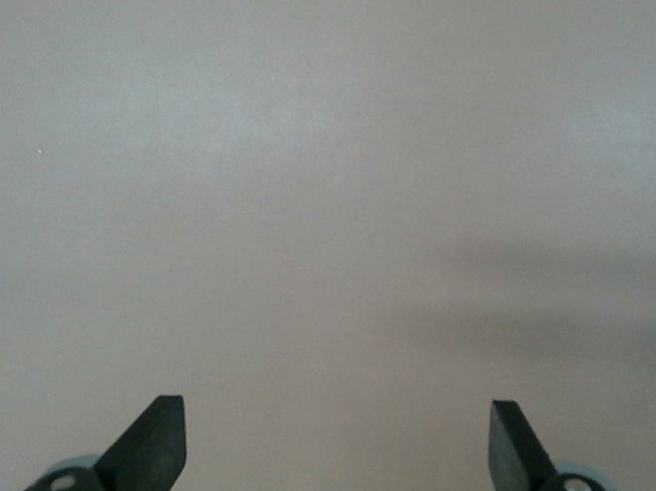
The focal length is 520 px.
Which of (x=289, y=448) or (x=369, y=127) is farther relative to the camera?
(x=289, y=448)

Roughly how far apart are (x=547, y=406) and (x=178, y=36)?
0.62 metres

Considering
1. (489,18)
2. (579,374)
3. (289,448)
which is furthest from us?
(289,448)

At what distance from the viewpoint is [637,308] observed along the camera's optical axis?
1.930 feet

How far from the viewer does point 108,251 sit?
25.40 inches

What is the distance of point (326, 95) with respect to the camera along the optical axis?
23.30 inches

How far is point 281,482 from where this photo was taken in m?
0.67

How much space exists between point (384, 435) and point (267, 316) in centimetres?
20.6

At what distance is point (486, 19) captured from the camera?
22.08 inches

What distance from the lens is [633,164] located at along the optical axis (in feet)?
1.86

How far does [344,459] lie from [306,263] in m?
0.25

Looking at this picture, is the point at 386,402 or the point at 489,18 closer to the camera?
the point at 489,18

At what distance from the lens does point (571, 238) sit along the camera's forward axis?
23.04 inches

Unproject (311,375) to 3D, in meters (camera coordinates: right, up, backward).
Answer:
(-0.019, -0.159, -0.641)

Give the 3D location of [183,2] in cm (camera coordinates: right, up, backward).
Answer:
(-16.3, 27.7, -59.4)

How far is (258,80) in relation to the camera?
59.8 cm

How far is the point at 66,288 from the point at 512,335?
21.44 inches

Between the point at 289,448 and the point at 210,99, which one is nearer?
the point at 210,99

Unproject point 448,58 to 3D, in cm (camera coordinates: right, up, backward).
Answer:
(13.6, 21.3, -57.1)

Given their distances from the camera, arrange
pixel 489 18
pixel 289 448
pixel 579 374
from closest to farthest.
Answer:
pixel 489 18 < pixel 579 374 < pixel 289 448

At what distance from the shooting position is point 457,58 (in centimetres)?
57.0

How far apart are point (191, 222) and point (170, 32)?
219 mm

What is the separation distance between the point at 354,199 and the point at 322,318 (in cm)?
14.8
